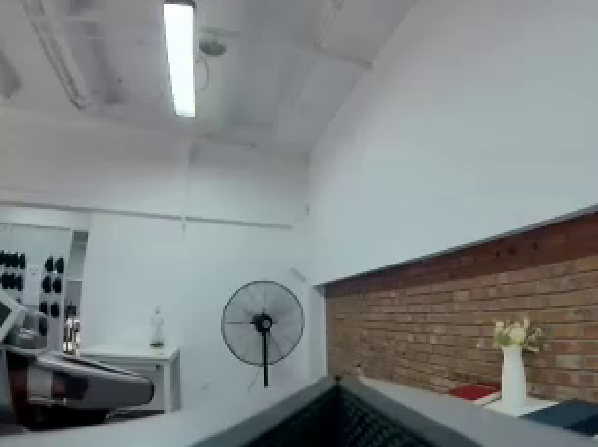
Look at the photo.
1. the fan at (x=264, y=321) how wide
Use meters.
0.77 metres
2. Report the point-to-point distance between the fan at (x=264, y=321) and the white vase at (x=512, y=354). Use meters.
2.21 metres
